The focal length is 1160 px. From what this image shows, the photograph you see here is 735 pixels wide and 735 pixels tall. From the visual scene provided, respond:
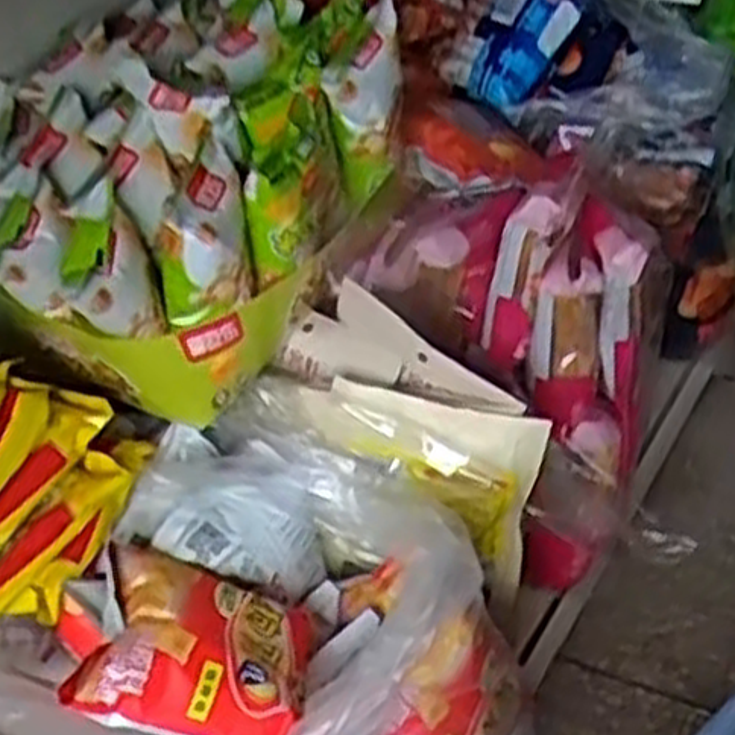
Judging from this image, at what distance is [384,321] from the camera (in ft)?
2.525

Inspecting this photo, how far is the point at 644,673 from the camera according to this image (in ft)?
3.256

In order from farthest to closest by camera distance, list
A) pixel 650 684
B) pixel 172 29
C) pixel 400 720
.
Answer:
pixel 650 684, pixel 172 29, pixel 400 720

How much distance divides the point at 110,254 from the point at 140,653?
0.223 m

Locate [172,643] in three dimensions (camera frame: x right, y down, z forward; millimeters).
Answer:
(-109, 156, 658)

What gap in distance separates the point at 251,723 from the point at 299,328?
27.5 centimetres

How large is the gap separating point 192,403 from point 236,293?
0.088 meters

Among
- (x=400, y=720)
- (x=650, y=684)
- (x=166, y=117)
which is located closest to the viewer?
(x=400, y=720)

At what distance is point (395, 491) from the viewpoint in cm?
74.3

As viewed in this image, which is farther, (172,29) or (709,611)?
(709,611)

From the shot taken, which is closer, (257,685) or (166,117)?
(257,685)

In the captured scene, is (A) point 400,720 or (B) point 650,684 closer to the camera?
(A) point 400,720

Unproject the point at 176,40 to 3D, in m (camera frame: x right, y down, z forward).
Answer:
(-0.120, -0.210, 0.815)

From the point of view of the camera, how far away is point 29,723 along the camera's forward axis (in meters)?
0.681

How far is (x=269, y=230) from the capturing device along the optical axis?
2.384ft

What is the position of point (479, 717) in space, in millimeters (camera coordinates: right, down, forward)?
(67, 214, 685)

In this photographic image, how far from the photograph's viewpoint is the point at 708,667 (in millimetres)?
991

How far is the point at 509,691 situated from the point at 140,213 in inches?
14.49

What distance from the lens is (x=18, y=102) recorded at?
80.4 centimetres

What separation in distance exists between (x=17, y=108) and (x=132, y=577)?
0.315 m

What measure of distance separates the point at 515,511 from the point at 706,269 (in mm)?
383

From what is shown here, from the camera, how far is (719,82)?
941mm

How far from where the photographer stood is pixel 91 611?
0.712 meters
